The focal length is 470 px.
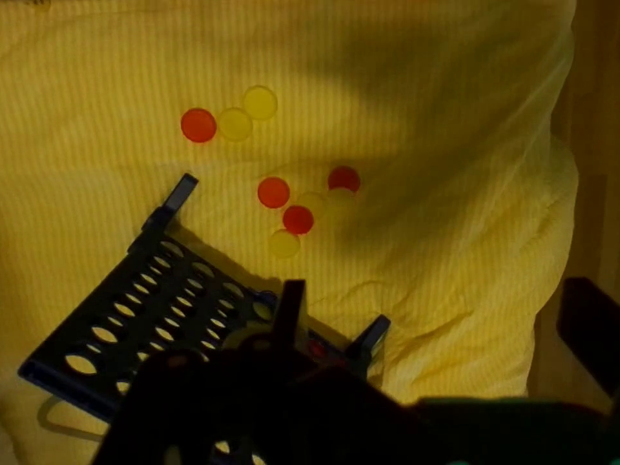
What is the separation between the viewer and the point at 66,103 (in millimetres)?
467

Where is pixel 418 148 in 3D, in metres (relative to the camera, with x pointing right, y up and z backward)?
(0.108, 0.082, -0.460)

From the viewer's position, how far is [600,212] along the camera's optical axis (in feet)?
4.255

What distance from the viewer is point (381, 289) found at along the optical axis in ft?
1.691

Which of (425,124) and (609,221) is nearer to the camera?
(425,124)

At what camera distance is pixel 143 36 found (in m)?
0.443

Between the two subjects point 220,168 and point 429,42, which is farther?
point 220,168

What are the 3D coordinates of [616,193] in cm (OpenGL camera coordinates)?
(86.8, 11.1, -127.9)

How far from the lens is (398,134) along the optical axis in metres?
0.458

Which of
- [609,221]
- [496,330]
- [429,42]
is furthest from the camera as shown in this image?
[609,221]

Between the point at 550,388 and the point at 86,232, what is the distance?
149.1cm

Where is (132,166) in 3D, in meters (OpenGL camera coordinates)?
(-0.174, 0.065, -0.484)

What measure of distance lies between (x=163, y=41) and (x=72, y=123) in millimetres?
119

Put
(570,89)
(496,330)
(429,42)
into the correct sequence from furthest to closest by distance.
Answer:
(570,89) → (496,330) → (429,42)

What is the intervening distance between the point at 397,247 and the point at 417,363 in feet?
0.417

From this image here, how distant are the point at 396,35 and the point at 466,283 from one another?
253 mm

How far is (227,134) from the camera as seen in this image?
468mm

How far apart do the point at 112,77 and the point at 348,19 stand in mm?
225

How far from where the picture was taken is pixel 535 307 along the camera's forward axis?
1.765 feet

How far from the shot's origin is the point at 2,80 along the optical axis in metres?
0.463

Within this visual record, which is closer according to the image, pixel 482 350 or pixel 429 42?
pixel 429 42

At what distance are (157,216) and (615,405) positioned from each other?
44.8 centimetres

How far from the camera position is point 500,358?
548mm
